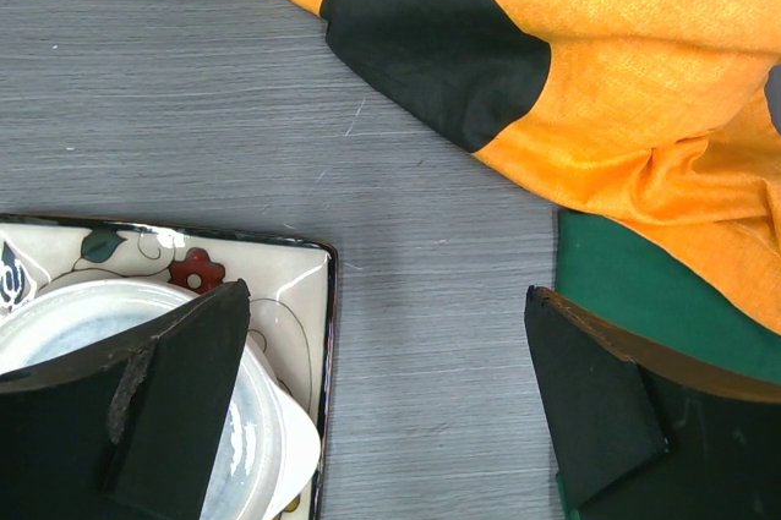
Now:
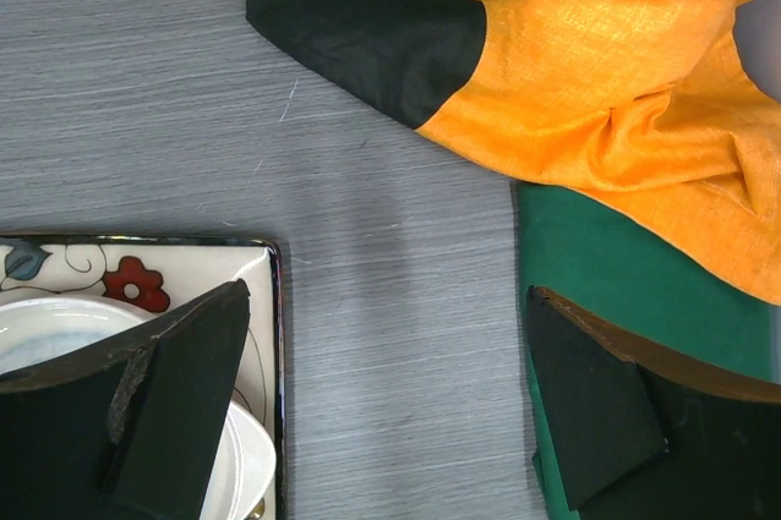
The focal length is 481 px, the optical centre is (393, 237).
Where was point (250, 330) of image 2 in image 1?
[302, 328]
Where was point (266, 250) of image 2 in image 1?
[324, 253]
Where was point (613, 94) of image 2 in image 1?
[659, 135]
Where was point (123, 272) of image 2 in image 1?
[189, 262]
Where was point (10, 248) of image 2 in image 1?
[88, 231]
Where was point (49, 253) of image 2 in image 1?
[124, 239]
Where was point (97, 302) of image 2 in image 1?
[161, 288]
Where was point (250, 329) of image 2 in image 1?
[302, 327]
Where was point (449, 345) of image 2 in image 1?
[485, 358]
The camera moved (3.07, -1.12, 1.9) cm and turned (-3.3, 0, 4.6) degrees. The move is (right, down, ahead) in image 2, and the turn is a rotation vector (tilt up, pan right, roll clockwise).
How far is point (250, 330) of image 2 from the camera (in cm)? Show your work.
In image 1: (302, 328)
Lens distortion: small
Without the rotation = (302, 328) rotated by (3.3, 0, -4.6) degrees = (309, 307)
Shift in x = 309 − 250 = 59 px
Pixels from centre = 309 − 393 = -84 px
Depth = (focal length × move right − pixels from centre × move ahead) / shift = (481 × 3.07 − (-84) × 1.9) / 59 = (1476.67 − (-159.6)) / 59 = 1636.27 / 59 = 27.7 cm
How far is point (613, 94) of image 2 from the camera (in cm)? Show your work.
In image 1: (659, 135)
Lens distortion: small
Without the rotation = (659, 135) rotated by (3.3, 0, -4.6) degrees = (653, 84)
Shift in x = 653 − 613 = 40 px
Pixels from centre = 653 − 393 = 260 px
Depth = (focal length × move right − pixels from centre × move ahead) / shift = (481 × 3.07 − 260 × 1.9) / 40 = (1476.67 − 494) / 40 = 982.67 / 40 = 24.6 cm
